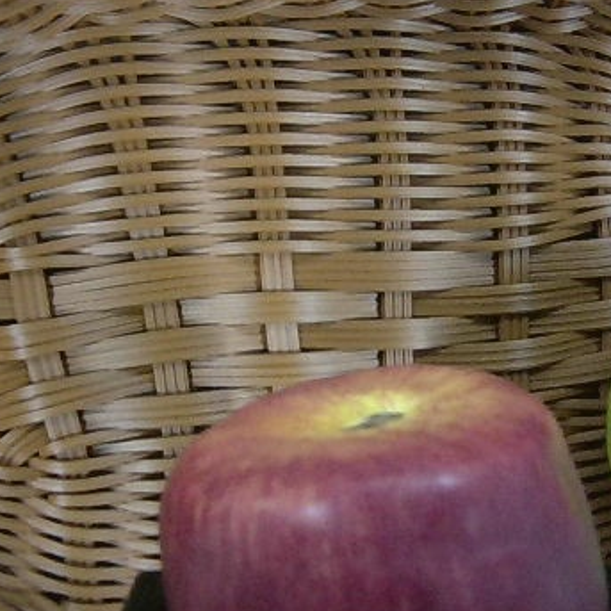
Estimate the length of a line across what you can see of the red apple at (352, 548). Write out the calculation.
True size ≈ 7.3 cm
Edges: (162, 548), (597, 548)
Size in pixels = 597 - 162 = 435 px
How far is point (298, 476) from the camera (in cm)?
13.2
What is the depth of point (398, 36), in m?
0.227
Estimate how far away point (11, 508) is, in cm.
21.5
